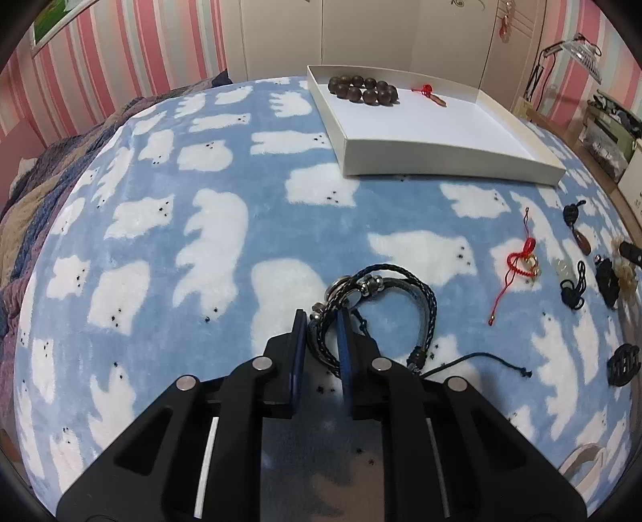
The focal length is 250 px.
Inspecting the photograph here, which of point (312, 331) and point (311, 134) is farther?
point (311, 134)

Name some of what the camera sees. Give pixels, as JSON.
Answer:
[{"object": "black hair clip", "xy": [622, 363]}, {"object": "black braided cord bracelet", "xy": [401, 291]}]

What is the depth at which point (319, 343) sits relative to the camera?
11.6cm

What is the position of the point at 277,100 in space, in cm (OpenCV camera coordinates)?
(-5.5, -20.1, 27.1)

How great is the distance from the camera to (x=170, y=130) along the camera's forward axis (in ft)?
0.774

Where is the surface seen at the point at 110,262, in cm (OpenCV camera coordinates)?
(-15.9, 0.5, 13.8)

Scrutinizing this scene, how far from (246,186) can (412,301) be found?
14.2 cm

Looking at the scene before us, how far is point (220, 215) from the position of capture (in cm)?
16.3

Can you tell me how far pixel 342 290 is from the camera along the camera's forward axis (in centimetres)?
12.9

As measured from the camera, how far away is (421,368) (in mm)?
111

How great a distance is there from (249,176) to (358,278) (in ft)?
0.396

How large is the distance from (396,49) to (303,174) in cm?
104.3

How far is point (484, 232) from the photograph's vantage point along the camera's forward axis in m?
0.165

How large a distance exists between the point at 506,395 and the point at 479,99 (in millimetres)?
479

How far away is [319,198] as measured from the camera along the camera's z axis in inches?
6.89

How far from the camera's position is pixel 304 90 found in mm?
294

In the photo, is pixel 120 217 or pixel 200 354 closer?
pixel 200 354

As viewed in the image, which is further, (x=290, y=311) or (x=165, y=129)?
(x=165, y=129)
